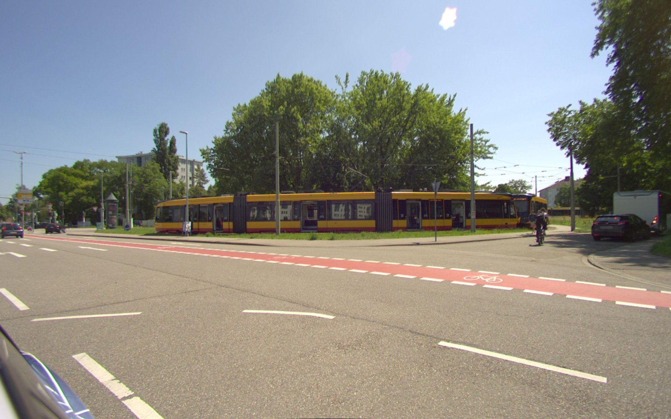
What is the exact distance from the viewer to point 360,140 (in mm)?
40578

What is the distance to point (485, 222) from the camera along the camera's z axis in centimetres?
2914

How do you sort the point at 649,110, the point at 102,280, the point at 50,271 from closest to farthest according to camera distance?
1. the point at 102,280
2. the point at 50,271
3. the point at 649,110

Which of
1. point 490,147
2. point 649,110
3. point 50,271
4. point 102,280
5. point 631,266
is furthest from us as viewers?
point 490,147

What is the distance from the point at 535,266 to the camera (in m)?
9.87

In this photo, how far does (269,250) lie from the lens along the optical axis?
16996 mm

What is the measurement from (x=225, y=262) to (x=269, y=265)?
6.12 ft

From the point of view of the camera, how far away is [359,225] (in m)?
26.7

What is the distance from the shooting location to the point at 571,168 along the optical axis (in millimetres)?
32202

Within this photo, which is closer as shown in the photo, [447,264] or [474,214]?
[447,264]

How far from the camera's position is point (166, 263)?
461 inches

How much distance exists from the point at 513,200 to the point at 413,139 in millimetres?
15923

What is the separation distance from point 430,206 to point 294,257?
57.3 feet

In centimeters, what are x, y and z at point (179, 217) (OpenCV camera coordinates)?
(-1412, 80, 3254)

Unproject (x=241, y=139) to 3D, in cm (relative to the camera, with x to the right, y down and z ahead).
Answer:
(-1131, -857, 4455)

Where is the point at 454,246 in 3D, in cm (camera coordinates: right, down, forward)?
(602, 182, 1694)

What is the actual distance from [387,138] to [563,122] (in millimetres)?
17500

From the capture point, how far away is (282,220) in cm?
3009

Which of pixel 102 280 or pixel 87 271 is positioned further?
pixel 87 271

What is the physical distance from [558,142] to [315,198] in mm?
19772

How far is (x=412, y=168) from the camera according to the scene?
4715 cm

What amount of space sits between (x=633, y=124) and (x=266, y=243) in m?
24.3
